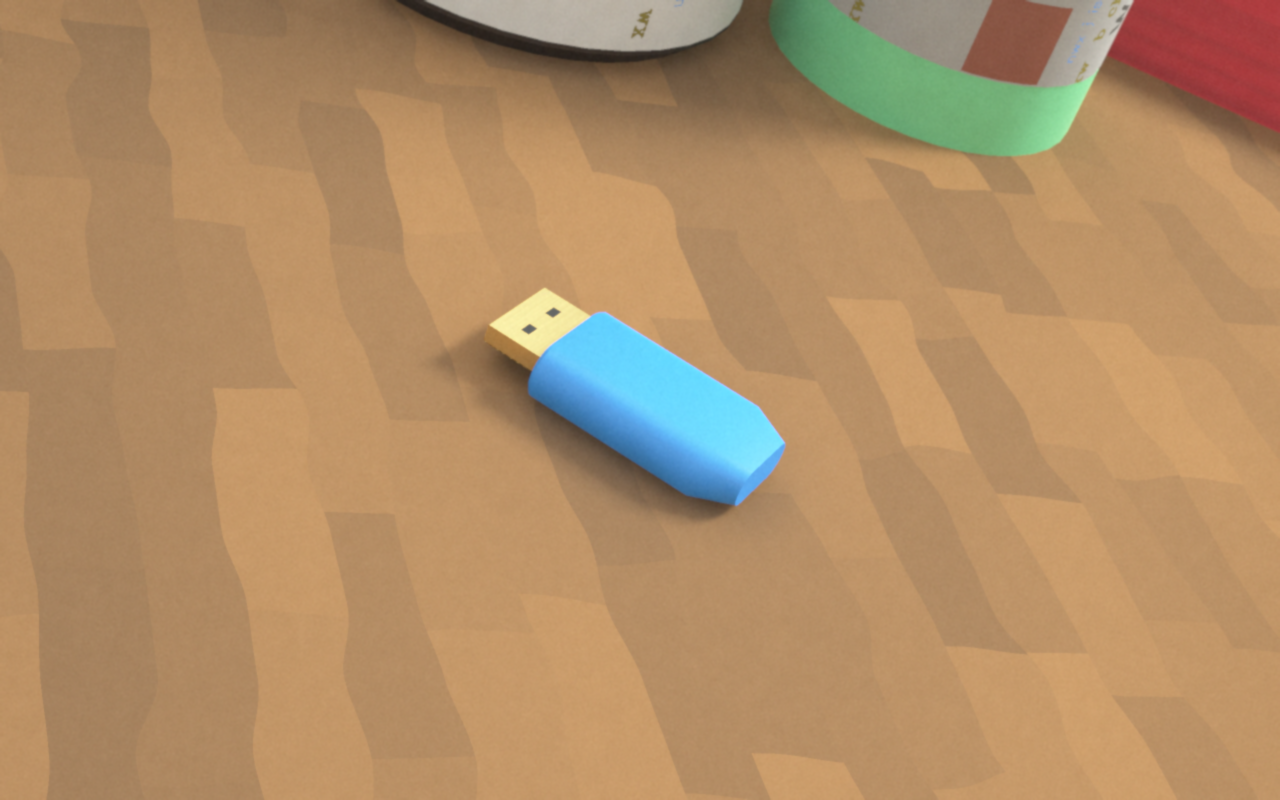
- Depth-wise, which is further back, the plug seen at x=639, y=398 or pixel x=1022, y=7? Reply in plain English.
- Comparing how far the plug seen at x=639, y=398 and pixel x=1022, y=7 are from the camera, the farther is pixel x=1022, y=7.
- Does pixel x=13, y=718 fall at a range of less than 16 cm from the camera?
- no
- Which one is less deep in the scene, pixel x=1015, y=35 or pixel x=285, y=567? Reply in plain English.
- The nearer to the camera, of pixel x=1015, y=35 and pixel x=285, y=567, is pixel x=285, y=567.
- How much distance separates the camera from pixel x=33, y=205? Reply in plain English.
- In this image, the depth of pixel x=33, y=205 is roughly 27.0 cm.
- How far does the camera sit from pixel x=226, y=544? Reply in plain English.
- Seen from the camera, pixel x=226, y=544 lies at a depth of 23.1 cm.
